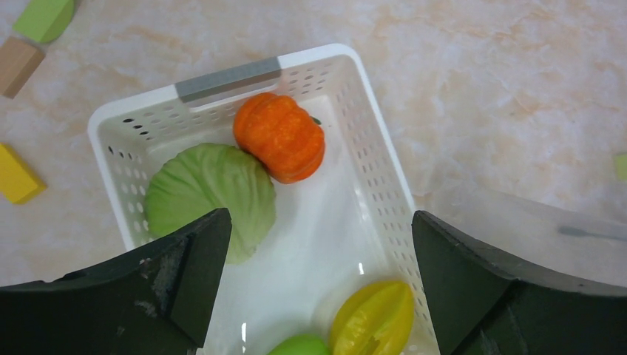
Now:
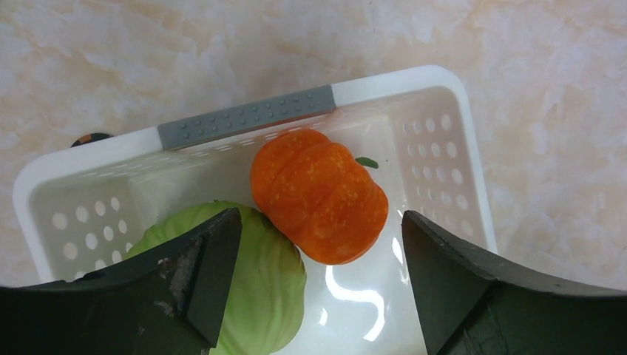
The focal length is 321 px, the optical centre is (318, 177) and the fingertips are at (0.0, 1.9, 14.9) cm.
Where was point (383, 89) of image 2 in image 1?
[309, 58]
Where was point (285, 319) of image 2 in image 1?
[261, 208]
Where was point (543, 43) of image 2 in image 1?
[428, 44]
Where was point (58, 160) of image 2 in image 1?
[113, 106]
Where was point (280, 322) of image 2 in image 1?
[258, 207]
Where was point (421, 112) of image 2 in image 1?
[341, 82]
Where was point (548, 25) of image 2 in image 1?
[430, 33]
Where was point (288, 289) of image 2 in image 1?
[262, 189]
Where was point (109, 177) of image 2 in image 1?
[138, 134]
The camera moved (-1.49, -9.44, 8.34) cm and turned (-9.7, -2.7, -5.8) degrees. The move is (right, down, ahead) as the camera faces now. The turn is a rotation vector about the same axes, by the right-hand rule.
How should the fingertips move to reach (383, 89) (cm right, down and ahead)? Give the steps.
Match in image 1: (309, 58)
Lens distortion: small
Without the rotation = (309, 58) rotated by (9.7, 2.7, 5.8) degrees = (340, -8)
Shift in y = -8 - 89 = -97 px
Pixels from centre = -8 - 177 = -185 px
Depth = (focal length · move down - pixels from centre · move ahead) / shift = (321 · (-9.44) - (-185) · 8.34) / (-97) = (-3030.24 - (-1542.9)) / (-97) = -1487.34 / (-97) = 15.3 cm
Right of the camera = (x - centre x) · depth / focal length = (383 - 318) · 15.3 / 321 = 3.1 cm
Down from the camera = (y - centre y) · depth / focal length = (89 - 177) · 15.3 / 321 = -4.2 cm
From the fingertips = (right, down, depth) - fingertips = (3.1, -4.2, 15.3) - (0.0, 1.9, 14.9) = (3.1, -6.1, 0.4) cm
Between the fingers? no
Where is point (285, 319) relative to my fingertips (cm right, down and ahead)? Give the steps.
Match in image 1: (261, 208)
Lens distortion: small
Without the rotation = (261, 208) rotated by (9.7, 2.7, 5.8) degrees = (276, 148)
Shift in y = 148 - 319 = -171 px
Pixels from centre = 148 - 177 = -29 px
Depth = (focal length · move down - pixels from centre · move ahead) / shift = (321 · (-9.44) - (-29) · 8.34) / (-171) = (-3030.24 - (-241.86)) / (-171) = -2788.38 / (-171) = 16.3 cm
Right of the camera = (x - centre x) · depth / focal length = (285 - 318) · 16.3 / 321 = -1.7 cm
Down from the camera = (y - centre y) · depth / focal length = (319 - 177) · 16.3 / 321 = 7.2 cm
From the fingertips = (right, down, depth) - fingertips = (-1.7, 7.2, 16.3) - (0.0, 1.9, 14.9) = (-1.7, 5.3, 1.4) cm
Between the fingers? no
